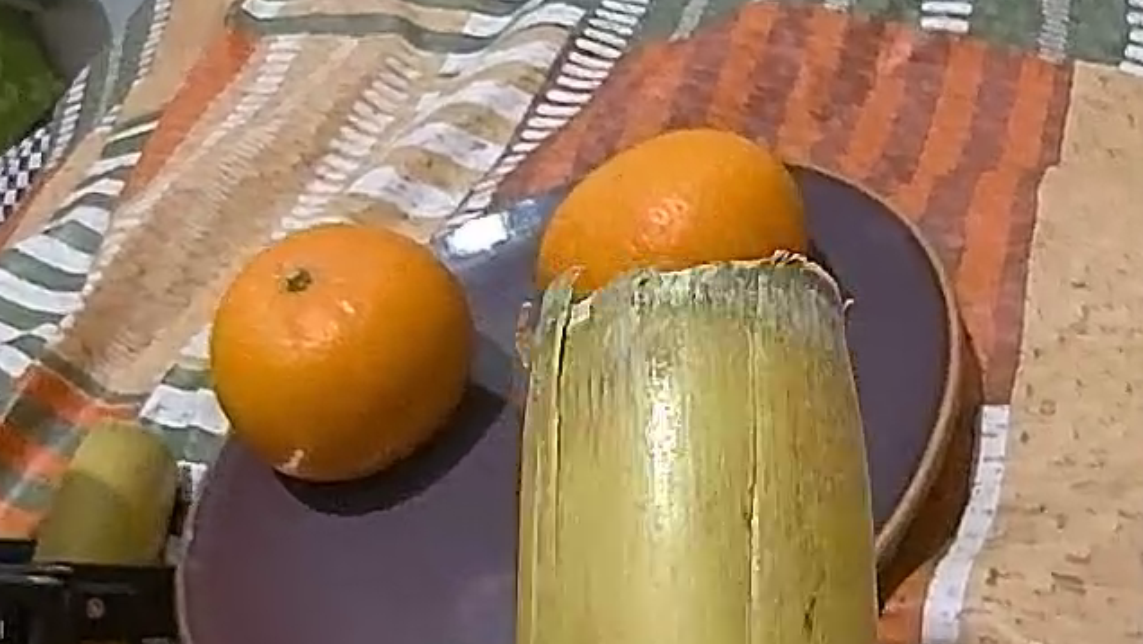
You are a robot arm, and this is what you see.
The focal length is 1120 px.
> Tapping the small orange at (x=342, y=337) on its right edge sends it which way, toward the centre or away from the centre of the image?
Away from the centre
> After exchanging the two side halves of this picture, would the left half contain the small orange at (x=342, y=337)?
No
